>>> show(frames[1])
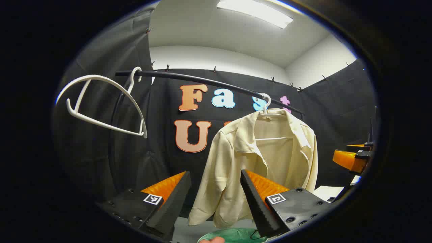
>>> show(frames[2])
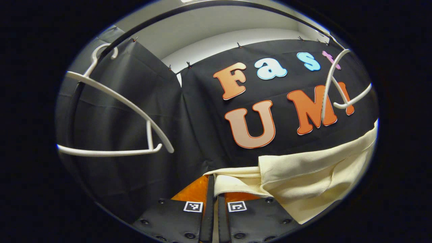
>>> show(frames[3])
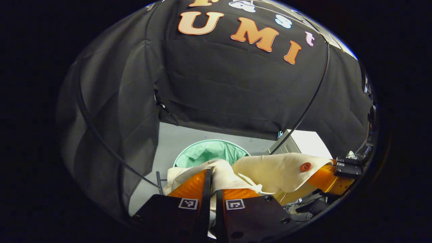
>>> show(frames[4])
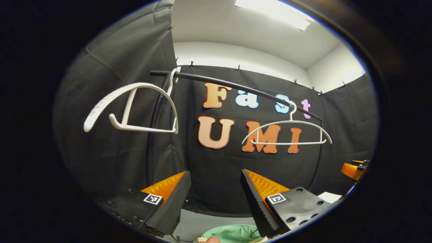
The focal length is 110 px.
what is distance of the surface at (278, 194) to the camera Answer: 6.2 cm
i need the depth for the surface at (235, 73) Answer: 109.1 cm
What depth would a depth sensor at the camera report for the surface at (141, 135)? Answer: 56.5 cm
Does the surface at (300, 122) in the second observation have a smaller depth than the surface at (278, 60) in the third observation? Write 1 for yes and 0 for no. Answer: 1
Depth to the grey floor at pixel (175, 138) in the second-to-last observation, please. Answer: 113.5 cm
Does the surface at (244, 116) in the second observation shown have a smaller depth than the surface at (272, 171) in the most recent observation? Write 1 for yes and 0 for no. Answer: 1
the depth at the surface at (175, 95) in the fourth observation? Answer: 102.4 cm
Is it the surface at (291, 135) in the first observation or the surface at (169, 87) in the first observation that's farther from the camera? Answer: the surface at (169, 87) in the first observation
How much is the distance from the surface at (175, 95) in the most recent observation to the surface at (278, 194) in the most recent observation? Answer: 114.6 cm
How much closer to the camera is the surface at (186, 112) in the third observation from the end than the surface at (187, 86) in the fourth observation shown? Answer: 22.4 cm
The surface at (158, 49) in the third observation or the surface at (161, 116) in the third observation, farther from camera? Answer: the surface at (161, 116) in the third observation
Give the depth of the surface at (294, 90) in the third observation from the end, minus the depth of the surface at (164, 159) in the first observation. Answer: -34.8 cm
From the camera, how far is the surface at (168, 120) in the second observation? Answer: 64.6 cm
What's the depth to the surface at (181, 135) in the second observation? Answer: 71.1 cm
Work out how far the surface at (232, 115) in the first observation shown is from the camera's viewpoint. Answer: 98.7 cm
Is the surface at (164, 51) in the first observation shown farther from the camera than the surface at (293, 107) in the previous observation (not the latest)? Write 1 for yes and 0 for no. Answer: 1
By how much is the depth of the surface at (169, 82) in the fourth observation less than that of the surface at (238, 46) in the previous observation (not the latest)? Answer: 35.4 cm
